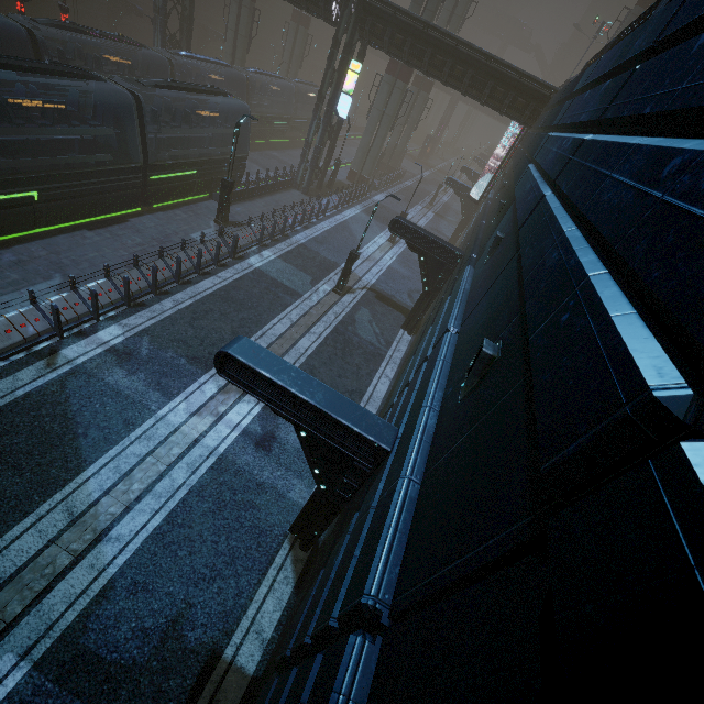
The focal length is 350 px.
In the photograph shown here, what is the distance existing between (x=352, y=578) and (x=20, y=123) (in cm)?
1701

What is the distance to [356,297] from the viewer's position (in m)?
19.4

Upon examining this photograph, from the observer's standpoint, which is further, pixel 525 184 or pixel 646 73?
pixel 525 184

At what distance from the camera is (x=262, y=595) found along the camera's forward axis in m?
8.07

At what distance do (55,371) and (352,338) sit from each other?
35.2 ft

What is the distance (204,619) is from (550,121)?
1784 centimetres

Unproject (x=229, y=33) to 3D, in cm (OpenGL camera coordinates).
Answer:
(-1136, 2949, -3259)

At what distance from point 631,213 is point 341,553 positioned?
5547 mm

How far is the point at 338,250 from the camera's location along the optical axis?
22859 mm

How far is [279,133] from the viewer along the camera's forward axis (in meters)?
37.0

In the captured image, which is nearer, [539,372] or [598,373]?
[598,373]

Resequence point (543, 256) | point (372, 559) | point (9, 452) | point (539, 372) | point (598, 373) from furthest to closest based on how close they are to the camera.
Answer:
point (9, 452), point (543, 256), point (372, 559), point (539, 372), point (598, 373)

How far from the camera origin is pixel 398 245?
2766 centimetres

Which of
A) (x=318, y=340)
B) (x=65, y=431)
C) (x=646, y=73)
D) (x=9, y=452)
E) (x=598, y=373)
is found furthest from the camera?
(x=318, y=340)

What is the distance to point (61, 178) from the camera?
13383mm

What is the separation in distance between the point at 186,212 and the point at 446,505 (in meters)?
20.5

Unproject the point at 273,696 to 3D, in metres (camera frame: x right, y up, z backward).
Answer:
(-1.00, -4.37, -4.46)

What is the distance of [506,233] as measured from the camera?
30.0 feet

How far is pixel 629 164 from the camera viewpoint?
3.19 meters

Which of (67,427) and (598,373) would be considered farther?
(67,427)

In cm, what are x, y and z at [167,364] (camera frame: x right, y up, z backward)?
(-606, -42, -1159)

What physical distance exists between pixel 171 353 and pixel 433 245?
11.7 metres

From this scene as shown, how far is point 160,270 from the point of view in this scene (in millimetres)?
13984
